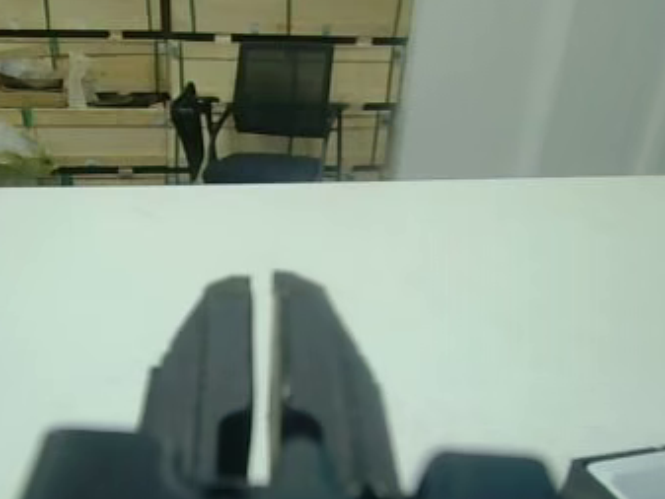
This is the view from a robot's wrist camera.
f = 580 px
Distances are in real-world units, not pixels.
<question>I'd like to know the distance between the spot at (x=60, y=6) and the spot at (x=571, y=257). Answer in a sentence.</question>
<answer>I'd say 2.70 m.</answer>
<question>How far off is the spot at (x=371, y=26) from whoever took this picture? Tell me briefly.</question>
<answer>Looks like 2.81 m.</answer>
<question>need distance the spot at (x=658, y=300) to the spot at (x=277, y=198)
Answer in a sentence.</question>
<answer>It comes to 0.37 m.</answer>
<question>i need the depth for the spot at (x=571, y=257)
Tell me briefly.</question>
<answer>0.50 m, roughly.</answer>
